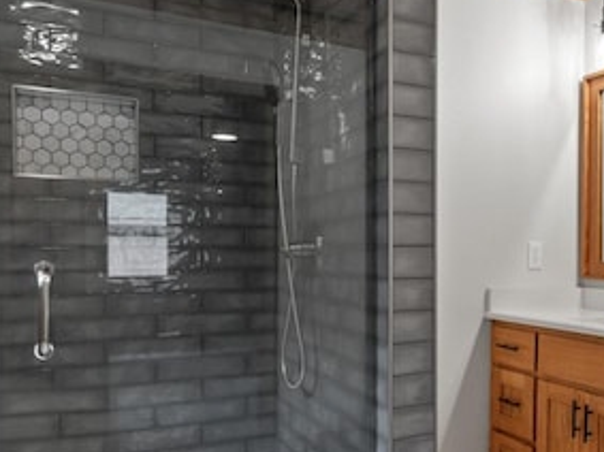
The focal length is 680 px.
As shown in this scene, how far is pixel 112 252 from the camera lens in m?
2.23

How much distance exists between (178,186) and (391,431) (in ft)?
3.59

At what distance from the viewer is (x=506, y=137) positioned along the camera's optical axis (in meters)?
3.03

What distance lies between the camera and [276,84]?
2.36 m

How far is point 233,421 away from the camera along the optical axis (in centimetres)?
237

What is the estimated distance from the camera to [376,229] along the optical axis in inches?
69.8

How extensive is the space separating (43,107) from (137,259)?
504 mm

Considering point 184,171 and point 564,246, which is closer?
point 184,171

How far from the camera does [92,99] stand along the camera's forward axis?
223 cm

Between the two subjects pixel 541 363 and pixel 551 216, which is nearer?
pixel 541 363

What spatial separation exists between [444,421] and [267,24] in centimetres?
176

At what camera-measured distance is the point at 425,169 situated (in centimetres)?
174

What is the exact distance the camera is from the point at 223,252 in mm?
2360

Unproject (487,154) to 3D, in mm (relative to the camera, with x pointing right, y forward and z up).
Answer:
(837, 2986, 321)

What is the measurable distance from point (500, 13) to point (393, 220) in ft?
5.82

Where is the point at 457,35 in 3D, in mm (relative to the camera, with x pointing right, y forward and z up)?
(691, 2978, 830)

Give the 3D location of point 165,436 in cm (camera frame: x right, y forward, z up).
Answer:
(-44, 231, -70)

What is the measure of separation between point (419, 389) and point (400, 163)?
58cm

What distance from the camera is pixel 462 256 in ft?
9.59

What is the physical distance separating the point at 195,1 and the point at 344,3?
23.3 inches
